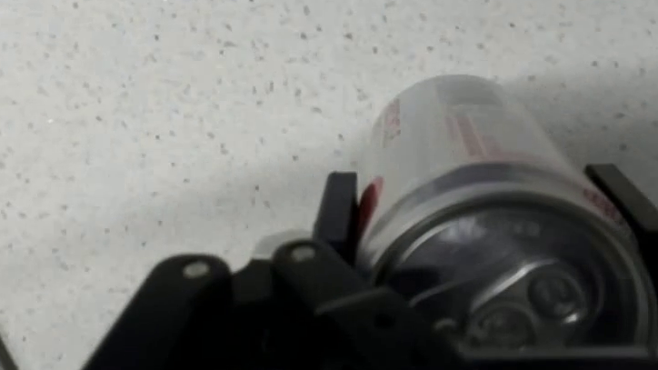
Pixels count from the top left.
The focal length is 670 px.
Input: how far the point at (x=260, y=225) from the can at (x=465, y=118)
Roughly is fine. Tell me briefly.
Output: 143 mm
Input: Would you say the can at (x=465, y=118) sits under 230 mm away from the camera? Yes or no?
Output: yes
Input: So is the point at (x=603, y=292) further from the camera than 260 mm, would you say? Yes or no?
Output: no
Input: Give me the depth of the point at (x=108, y=33). Roughly is fine. Tell me briefly.
Output: 258 mm, roughly.
Input: Which has the larger distance to the camera, the point at (x=493, y=297) or the point at (x=243, y=202)? Tell me briefly.
Output: The point at (x=243, y=202) is the more distant one.
